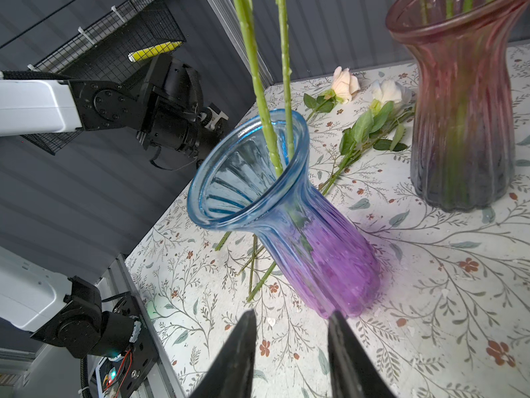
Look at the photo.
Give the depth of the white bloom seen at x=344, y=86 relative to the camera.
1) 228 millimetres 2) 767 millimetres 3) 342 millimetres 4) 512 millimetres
4) 512 millimetres
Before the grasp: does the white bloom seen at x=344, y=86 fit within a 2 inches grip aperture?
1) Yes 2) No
2) No
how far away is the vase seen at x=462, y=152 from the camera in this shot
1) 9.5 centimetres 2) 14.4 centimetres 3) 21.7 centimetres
3) 21.7 centimetres
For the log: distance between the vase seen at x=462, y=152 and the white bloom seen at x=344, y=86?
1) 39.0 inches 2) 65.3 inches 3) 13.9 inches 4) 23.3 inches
3) 13.9 inches
